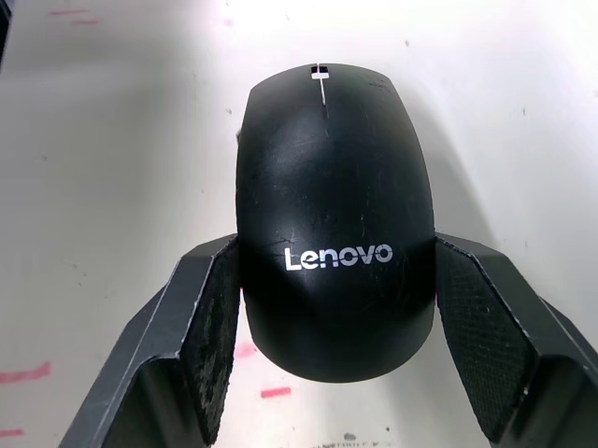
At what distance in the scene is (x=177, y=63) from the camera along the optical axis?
0.196m

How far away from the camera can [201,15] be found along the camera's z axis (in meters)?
0.210

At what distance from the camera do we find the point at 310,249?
8.4 cm

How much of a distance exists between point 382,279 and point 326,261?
0.044ft

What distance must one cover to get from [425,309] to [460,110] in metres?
0.128

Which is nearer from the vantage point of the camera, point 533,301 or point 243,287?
point 533,301

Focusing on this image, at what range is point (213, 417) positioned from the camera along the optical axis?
0.067 m

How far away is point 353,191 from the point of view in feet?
0.291

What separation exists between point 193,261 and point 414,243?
0.052m

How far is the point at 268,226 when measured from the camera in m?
0.089

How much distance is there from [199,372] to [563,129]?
0.197m

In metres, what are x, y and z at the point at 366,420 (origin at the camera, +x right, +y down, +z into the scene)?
(0.024, 0.069, 0.125)

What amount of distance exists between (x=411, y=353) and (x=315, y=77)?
0.274 ft

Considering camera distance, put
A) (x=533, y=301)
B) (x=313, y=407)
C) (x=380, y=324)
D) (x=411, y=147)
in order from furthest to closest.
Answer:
(x=313, y=407)
(x=411, y=147)
(x=380, y=324)
(x=533, y=301)

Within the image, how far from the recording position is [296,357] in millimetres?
86

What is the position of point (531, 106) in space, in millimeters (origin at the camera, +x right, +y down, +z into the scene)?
(116, -57, 179)

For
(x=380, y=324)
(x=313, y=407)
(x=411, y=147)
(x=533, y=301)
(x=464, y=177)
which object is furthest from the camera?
(x=464, y=177)

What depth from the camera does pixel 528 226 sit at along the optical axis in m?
0.155

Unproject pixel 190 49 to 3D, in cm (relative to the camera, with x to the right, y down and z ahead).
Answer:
(-5.9, -9.5, 20.0)

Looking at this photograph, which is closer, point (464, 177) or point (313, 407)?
point (313, 407)

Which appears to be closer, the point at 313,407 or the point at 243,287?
the point at 243,287

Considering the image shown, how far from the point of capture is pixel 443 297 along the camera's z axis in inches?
3.46

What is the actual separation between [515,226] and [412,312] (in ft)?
0.320
